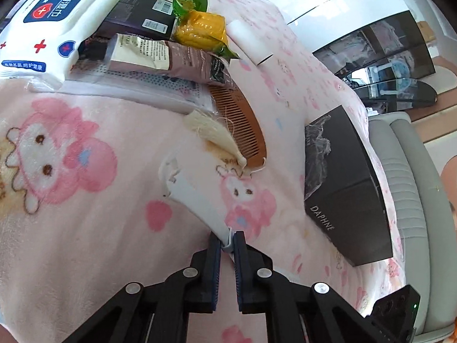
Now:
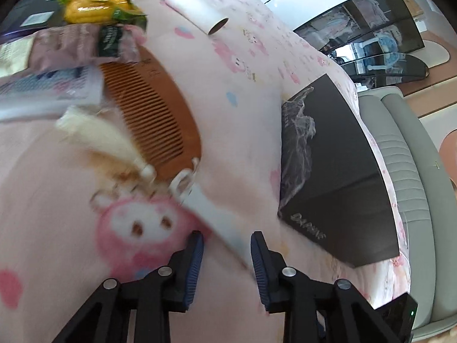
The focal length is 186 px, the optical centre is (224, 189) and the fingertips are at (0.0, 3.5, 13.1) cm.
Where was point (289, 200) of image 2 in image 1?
[310, 195]
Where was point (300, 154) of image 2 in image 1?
[319, 165]
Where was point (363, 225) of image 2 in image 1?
[362, 225]
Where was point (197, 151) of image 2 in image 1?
[264, 153]
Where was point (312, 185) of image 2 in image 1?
[327, 187]
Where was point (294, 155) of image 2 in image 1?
[314, 166]
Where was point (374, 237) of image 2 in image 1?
[371, 237]
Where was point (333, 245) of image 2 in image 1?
[338, 240]
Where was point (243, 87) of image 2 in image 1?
[282, 114]
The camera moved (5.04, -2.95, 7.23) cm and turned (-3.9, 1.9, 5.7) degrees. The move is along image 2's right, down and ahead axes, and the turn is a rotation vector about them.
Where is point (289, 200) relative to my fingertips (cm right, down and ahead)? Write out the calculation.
Same point in image 1: (310, 195)
Lens distortion: small
Corrected for the turn = (310, 195) rotated by (3.9, -1.9, -5.7) degrees = (302, 174)
Shift in y = 174 - 200 = -26 px
Pixels from centre = 174 - 189 = -15 px
Depth = (focal length · move down - pixels from centre · move ahead) / shift = (186 · (-2.95) - (-15) · 7.23) / (-26) = (-548.7 - (-108.45)) / (-26) = -440.25 / (-26) = 16.9 cm
Right of the camera ≈ 6.2 cm
Down from the camera ≈ 1.1 cm
Offset = (right, down, depth) - fingertips = (6.2, 1.1, 16.9) - (0.0, 3.5, 13.1) = (6.2, -2.4, 3.8) cm
Between the fingers? no
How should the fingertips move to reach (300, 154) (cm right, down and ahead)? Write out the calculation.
Same point in image 1: (319, 165)
Lens distortion: too large to triangulate
Depth ≈ 19.7 cm
Right of the camera ≈ 8.6 cm
Down from the camera ≈ -3.9 cm
Offset = (right, down, depth) - fingertips = (8.6, -3.9, 19.7) - (0.0, 3.5, 13.1) = (8.6, -7.4, 6.6) cm
Between the fingers? no
